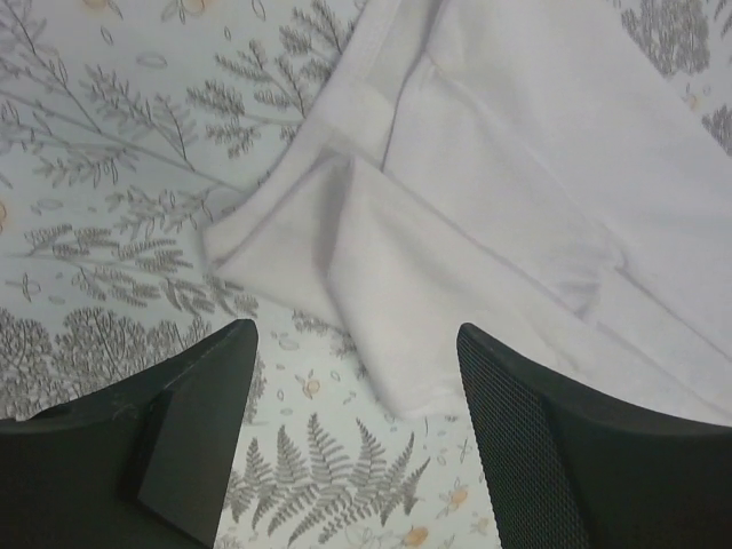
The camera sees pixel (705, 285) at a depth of 337 mm.
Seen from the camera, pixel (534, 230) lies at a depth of 273 mm.
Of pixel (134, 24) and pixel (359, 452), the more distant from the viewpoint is pixel (359, 452).
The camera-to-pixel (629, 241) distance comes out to 300 mm.
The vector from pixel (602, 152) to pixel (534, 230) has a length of 62 mm.
